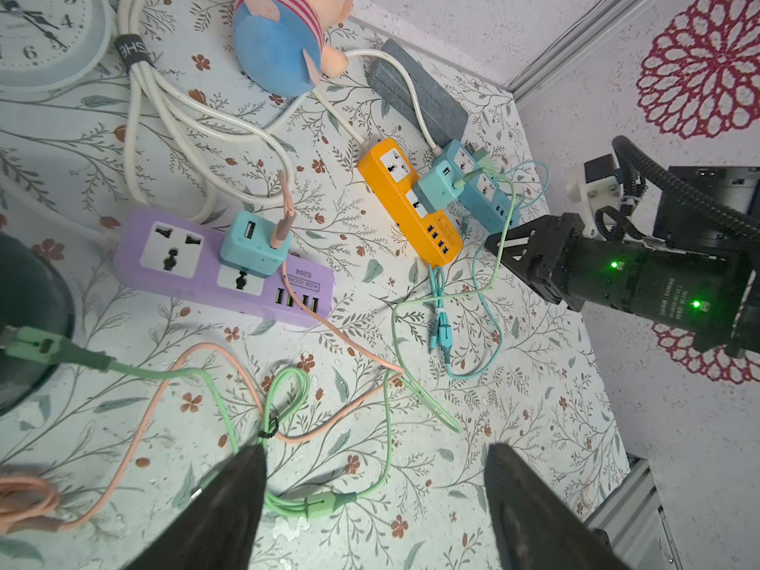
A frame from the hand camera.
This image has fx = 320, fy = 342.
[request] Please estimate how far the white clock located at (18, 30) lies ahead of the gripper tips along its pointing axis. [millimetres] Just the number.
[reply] 172
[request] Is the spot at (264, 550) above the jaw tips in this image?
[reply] no
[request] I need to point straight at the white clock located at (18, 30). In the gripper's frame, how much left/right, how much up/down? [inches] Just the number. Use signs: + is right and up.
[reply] [-8.6, 4.9]
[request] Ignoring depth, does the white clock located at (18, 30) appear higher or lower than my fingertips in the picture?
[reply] higher
